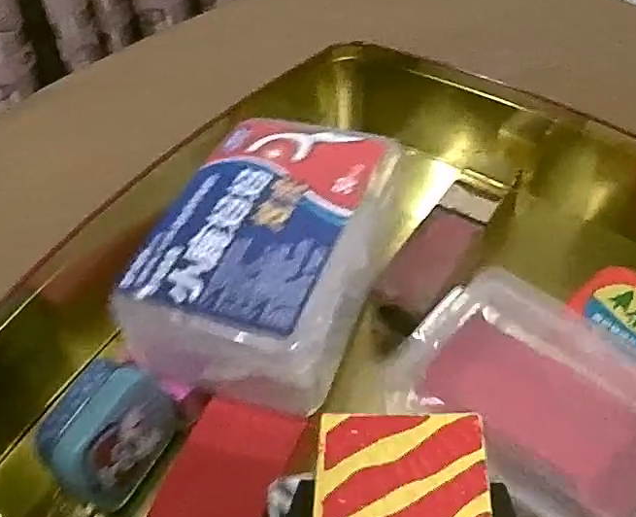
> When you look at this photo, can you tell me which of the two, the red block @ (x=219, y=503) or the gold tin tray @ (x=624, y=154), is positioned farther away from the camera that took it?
the gold tin tray
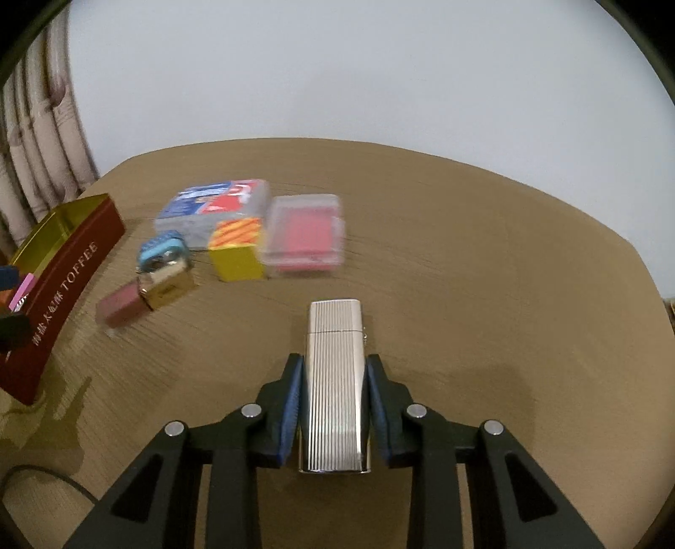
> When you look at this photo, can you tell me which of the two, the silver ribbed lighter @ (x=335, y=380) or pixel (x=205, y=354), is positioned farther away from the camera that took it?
pixel (x=205, y=354)
